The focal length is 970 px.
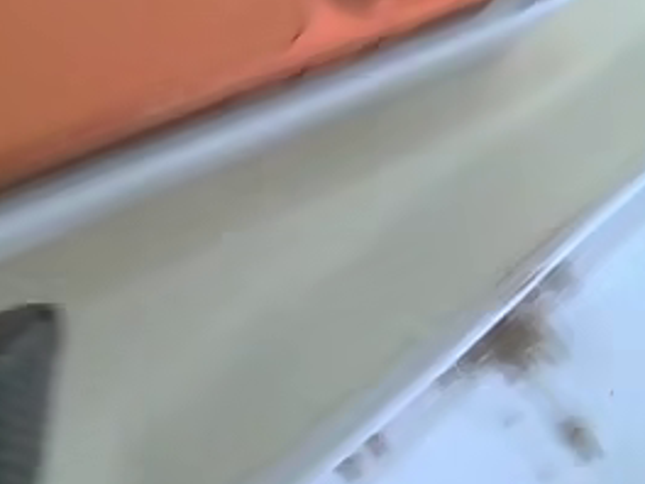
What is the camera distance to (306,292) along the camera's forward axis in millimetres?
175

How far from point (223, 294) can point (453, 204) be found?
0.055 meters

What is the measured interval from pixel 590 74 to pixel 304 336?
0.345 feet

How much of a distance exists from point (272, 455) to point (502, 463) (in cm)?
4.7

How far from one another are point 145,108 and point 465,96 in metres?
0.084

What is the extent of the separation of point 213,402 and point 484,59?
3.87 inches

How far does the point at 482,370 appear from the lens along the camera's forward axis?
0.616ft

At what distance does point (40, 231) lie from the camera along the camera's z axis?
145 millimetres

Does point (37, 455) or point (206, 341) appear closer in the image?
point (37, 455)

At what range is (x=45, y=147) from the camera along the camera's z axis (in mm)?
139

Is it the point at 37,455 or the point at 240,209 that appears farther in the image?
the point at 240,209

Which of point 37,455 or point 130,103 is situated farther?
point 130,103

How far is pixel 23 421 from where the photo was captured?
3.43 inches

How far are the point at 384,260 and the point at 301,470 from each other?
46 millimetres

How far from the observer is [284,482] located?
155mm

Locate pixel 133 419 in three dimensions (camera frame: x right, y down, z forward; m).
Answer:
(-0.031, 0.029, 0.156)

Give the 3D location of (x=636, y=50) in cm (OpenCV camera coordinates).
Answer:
(7.8, -4.8, 24.4)

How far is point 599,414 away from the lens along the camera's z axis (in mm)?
197

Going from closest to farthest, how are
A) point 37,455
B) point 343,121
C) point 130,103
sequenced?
1. point 37,455
2. point 130,103
3. point 343,121

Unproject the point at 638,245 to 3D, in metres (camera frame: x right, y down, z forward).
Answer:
(0.070, 0.001, 0.217)

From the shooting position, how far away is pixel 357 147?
7.45 inches

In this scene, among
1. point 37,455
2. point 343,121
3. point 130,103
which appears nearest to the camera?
point 37,455

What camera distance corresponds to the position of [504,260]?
0.651 ft
